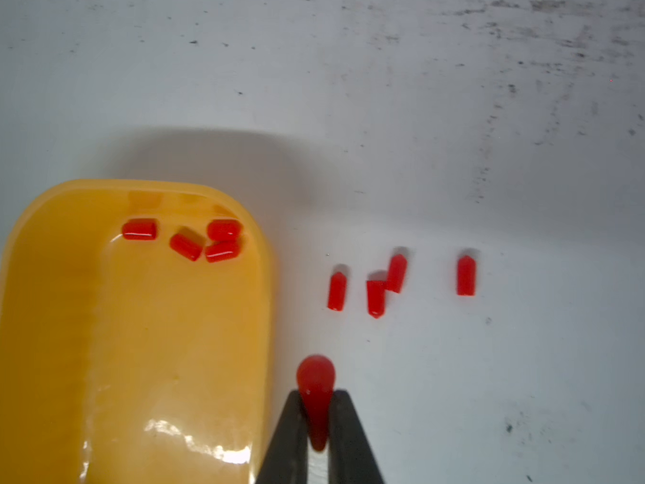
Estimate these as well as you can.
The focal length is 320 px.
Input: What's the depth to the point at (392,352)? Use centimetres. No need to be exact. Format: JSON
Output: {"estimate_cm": 23}
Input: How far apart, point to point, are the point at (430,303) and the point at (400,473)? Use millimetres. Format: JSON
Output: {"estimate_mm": 106}
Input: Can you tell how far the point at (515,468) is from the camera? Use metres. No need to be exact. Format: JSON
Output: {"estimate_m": 0.22}
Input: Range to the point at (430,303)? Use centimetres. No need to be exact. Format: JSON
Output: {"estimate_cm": 23}
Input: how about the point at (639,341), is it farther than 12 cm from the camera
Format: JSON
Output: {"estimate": true}
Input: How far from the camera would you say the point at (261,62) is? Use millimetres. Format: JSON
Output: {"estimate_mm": 244}
